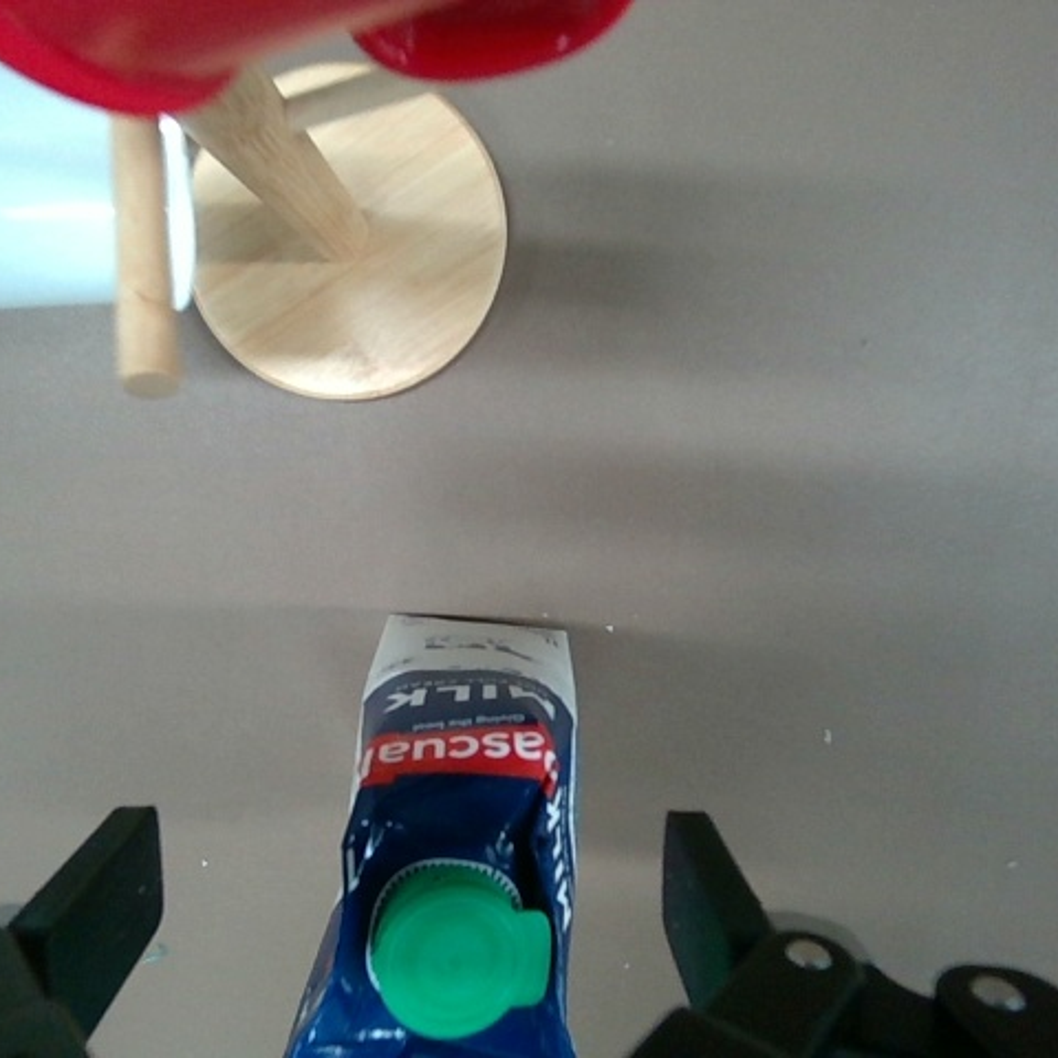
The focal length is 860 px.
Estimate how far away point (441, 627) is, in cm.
33.2
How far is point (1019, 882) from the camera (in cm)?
36.5
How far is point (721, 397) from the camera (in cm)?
34.0
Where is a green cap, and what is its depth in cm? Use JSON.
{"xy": [461, 957], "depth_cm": 16.4}
